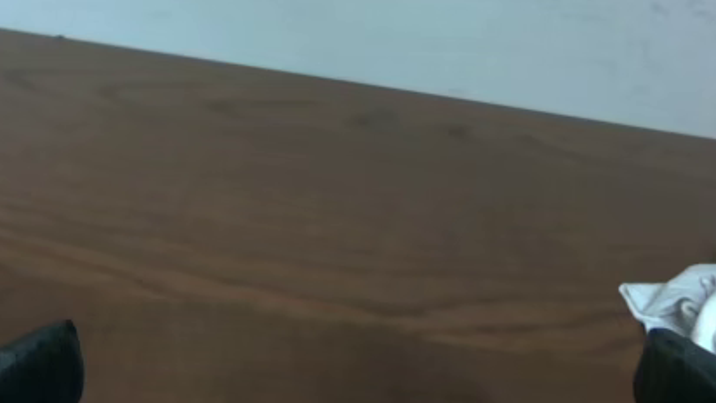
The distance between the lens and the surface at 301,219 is 39.8 centimetres.
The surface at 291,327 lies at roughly 31.8 centimetres from the camera.
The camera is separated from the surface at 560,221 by 44.3 centimetres.
